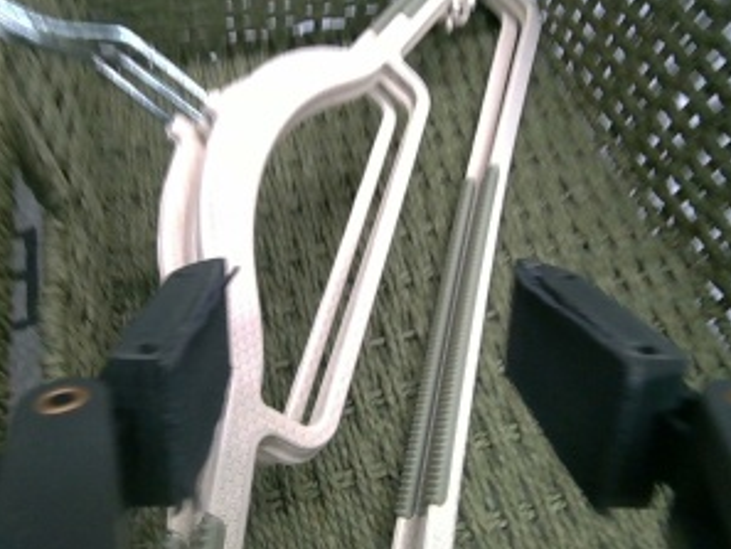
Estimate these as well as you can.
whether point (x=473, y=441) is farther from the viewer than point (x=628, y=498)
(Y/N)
Y.
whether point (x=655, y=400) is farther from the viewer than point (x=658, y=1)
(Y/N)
N.
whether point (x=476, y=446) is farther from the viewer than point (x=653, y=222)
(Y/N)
N.
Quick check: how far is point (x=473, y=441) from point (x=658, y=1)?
0.204 metres.
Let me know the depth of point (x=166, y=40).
0.271 metres.
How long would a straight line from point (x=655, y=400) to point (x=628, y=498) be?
0.015 metres.
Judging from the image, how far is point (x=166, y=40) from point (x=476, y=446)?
0.248 metres.
